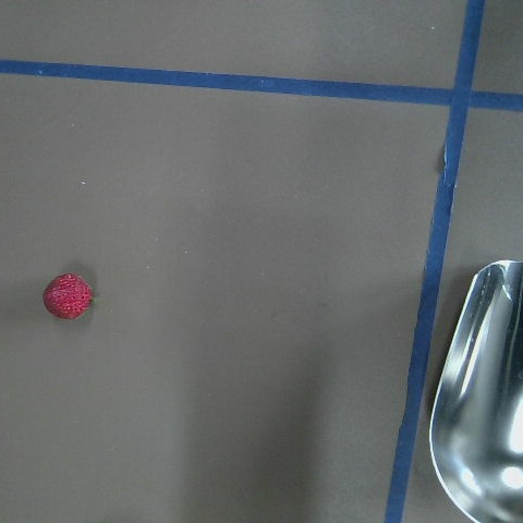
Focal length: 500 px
Prompt: To keep a tool well away from the metal scoop seen at <498, 411>, on which side of the strawberry seen at <68, 296> should it wait, left or right in the image?
Options: left | right
Response: left

Prompt: If this photo were flipped upside down, would the strawberry seen at <68, 296> appear above the metal scoop seen at <498, 411>?
Options: no | yes
Response: no

Prompt: To spot the strawberry seen at <68, 296> near the end of an edge-to-edge sweep of the photo, should the sweep begin at the right or left edge?
Options: right | left
Response: right

